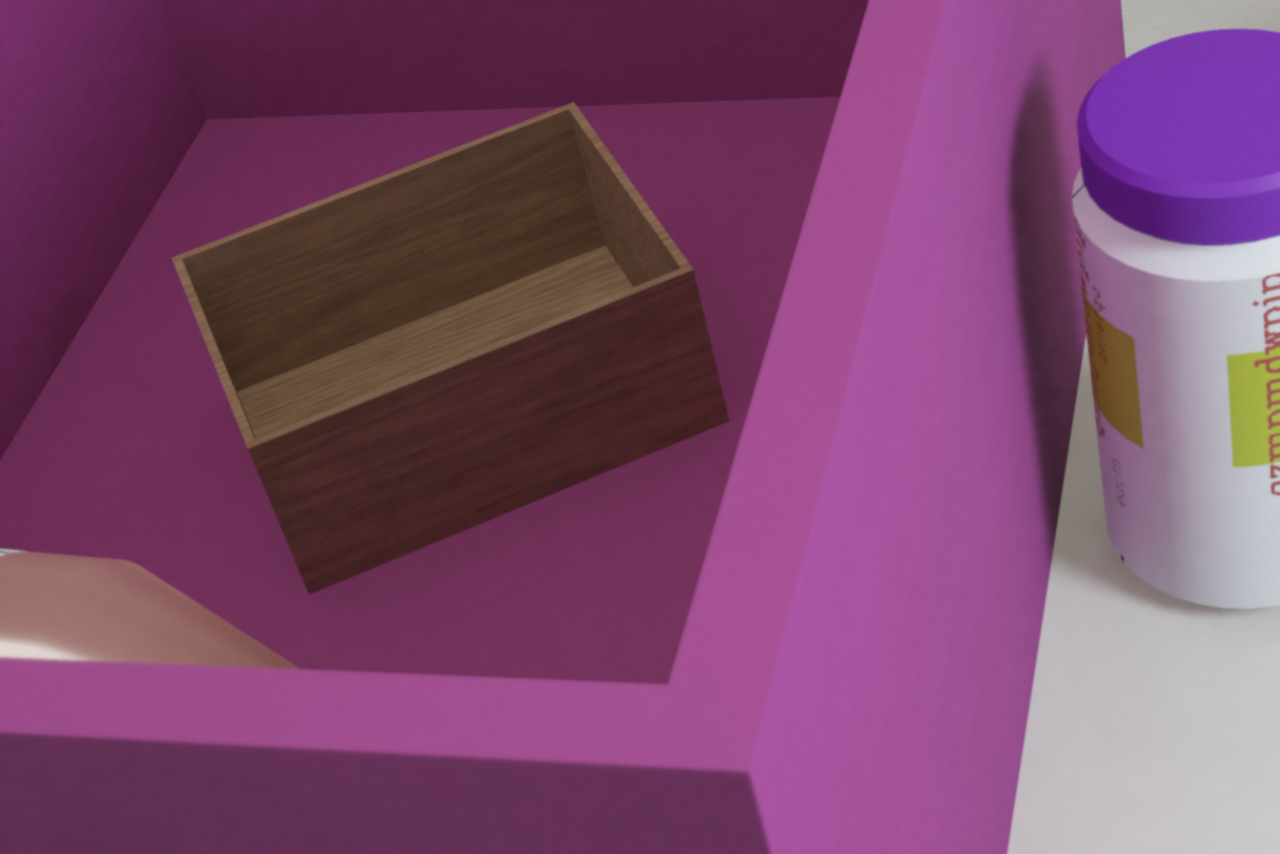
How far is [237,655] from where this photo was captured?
1.314ft

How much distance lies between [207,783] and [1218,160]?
23.4cm

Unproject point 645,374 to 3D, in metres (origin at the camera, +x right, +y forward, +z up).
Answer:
(0.001, 0.583, 0.013)

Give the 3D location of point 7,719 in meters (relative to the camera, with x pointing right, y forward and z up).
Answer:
(-0.087, 0.329, -0.040)

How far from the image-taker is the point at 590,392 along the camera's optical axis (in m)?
0.58

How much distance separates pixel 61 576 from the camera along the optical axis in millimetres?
402

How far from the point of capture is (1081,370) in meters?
0.59

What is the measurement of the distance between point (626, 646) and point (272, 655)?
0.16 m

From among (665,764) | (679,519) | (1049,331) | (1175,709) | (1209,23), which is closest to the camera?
(665,764)

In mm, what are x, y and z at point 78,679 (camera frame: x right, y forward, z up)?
(-78, 332, -35)

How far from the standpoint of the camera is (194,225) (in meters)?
0.72

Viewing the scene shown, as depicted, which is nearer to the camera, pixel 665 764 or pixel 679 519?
pixel 665 764

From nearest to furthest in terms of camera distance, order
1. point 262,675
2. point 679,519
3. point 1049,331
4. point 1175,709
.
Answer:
point 262,675, point 1175,709, point 1049,331, point 679,519

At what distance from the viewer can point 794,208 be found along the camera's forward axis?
662 millimetres

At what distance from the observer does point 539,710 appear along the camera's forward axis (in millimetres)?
310

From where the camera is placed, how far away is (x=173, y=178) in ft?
2.42

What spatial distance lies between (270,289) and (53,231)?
8.3 centimetres

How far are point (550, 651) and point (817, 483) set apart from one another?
0.759 ft

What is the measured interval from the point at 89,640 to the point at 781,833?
0.448ft

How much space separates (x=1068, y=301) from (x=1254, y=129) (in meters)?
0.12

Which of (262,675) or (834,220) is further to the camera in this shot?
(834,220)

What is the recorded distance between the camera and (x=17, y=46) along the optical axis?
0.66 meters
